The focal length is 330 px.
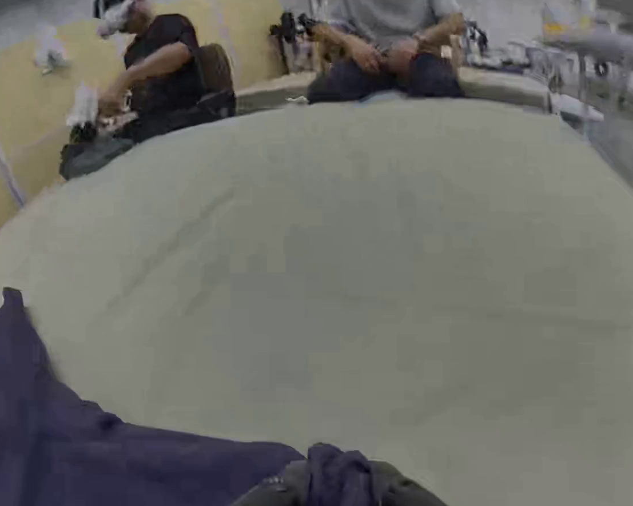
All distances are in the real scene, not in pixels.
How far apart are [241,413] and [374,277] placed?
128 millimetres

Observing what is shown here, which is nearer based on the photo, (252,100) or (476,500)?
(476,500)

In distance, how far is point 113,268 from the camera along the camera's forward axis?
321mm

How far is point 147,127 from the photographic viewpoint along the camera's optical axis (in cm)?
111.3

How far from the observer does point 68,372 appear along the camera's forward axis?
0.674 ft

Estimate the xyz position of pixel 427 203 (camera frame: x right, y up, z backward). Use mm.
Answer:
(105, 51, -302)

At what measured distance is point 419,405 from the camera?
141 mm

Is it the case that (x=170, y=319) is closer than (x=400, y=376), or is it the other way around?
(x=400, y=376)

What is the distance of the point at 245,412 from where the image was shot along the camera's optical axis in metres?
0.156

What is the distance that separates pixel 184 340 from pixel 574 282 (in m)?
0.286

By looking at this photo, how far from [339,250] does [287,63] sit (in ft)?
11.385

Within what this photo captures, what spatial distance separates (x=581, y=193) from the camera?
295 millimetres

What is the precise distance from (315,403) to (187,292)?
153 mm

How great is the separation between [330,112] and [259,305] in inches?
23.89

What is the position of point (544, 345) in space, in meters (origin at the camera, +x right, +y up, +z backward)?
(0.134, -0.048, -0.155)

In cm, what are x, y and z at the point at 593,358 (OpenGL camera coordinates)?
(16.4, -5.3, -13.8)

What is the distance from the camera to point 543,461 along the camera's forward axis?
0.101 m

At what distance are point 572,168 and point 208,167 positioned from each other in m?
0.549

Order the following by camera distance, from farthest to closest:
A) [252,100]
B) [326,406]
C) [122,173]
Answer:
[252,100] → [122,173] → [326,406]

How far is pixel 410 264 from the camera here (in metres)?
0.231

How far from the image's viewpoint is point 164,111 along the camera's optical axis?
117.0cm

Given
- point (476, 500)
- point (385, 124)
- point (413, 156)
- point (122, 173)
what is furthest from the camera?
point (122, 173)

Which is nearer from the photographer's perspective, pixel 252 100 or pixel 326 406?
pixel 326 406
